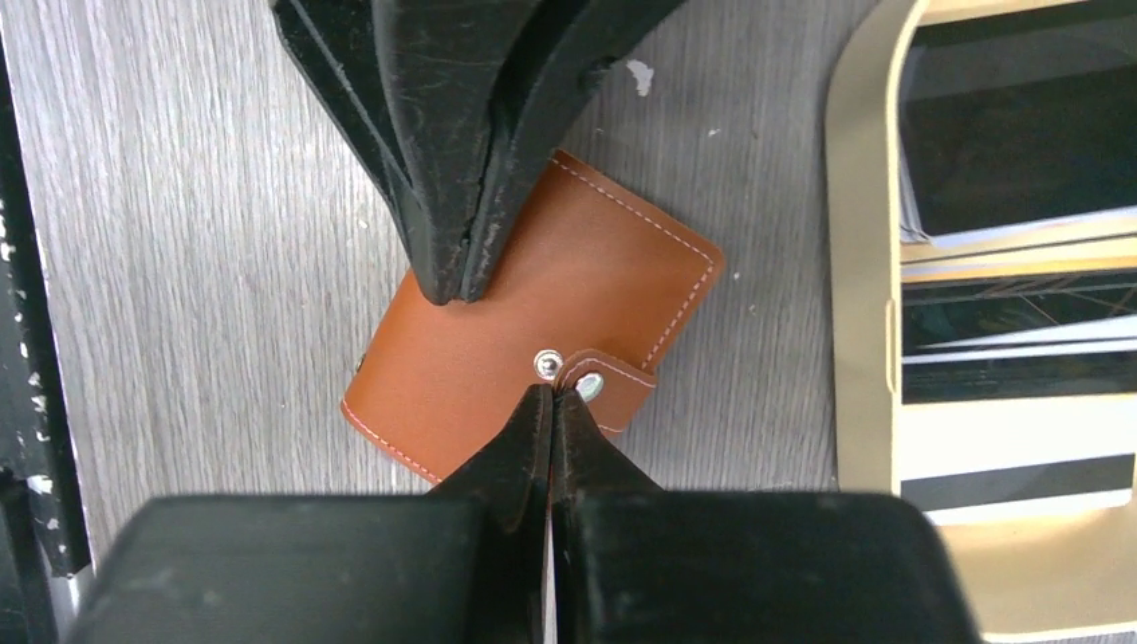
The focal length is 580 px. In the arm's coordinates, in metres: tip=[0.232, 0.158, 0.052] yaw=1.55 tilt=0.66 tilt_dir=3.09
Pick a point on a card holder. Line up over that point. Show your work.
Card holder: at (605, 275)
Where the gripper would land: (549, 379)
Error right in the picture ~ 0.016 m
Error up in the picture ~ 0.030 m
Picture right, in the arm's axes = (cos(yaw), sin(yaw)) = (cos(1.55), sin(1.55)) = (0.021, 1.000)
Picture up, in the arm's axes = (-sin(yaw), cos(yaw)) = (-1.000, 0.021)
Move = error right * picture right + error up * picture up = 0.016 * (0.021, 1.000) + 0.030 * (-1.000, 0.021) = (-0.030, 0.017) m
New position = tip + move = (0.232, 0.158) + (-0.030, 0.017) = (0.202, 0.175) m
Distance to move = sqrt((-0.030)**2 + 0.017**2) = 0.034 m
Already lined up (within 0.02 m)? 0.034 >= 0.02, so no
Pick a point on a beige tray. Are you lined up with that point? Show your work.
Beige tray: at (1047, 569)
Where the gripper would land: (549, 379)
Error right in the picture ~ 0.162 m
Error up in the picture ~ -0.068 m
Picture right, in the arm's axes = (cos(yaw), sin(yaw)) = (cos(1.55), sin(1.55)) = (0.021, 1.000)
Picture up, in the arm's axes = (-sin(yaw), cos(yaw)) = (-1.000, 0.021)
Move = error right * picture right + error up * picture up = 0.162 * (0.021, 1.000) + (-0.068) * (-1.000, 0.021) = (0.071, 0.161) m
New position = tip + move = (0.232, 0.158) + (0.071, 0.161) = (0.303, 0.319) m
Distance to move = sqrt(0.071**2 + 0.161**2) = 0.176 m
Lined up (within 0.02 m)? 0.176 >= 0.02, so no
